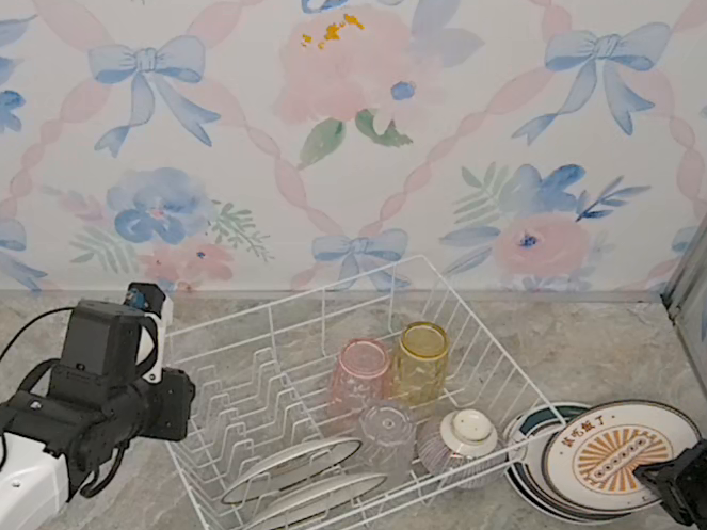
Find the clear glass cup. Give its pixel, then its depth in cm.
(380, 444), 93.2 cm
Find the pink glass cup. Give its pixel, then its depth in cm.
(360, 390), 103.2 cm
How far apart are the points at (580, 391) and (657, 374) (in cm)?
11.7
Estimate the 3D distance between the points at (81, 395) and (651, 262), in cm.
98.1
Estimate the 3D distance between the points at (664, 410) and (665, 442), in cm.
4.6
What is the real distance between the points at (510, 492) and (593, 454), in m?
0.109
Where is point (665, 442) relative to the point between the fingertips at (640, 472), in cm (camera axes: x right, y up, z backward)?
3.5, 3.5, -0.9
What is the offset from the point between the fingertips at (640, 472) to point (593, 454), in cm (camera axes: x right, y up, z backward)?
-3.5, 1.7, -4.6
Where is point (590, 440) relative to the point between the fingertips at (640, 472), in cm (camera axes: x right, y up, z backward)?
-3.0, 3.2, -6.6
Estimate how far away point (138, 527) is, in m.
0.985
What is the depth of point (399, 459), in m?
0.961
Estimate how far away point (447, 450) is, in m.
0.978
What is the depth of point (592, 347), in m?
1.176
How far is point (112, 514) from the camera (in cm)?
99.7
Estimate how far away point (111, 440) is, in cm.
63.9
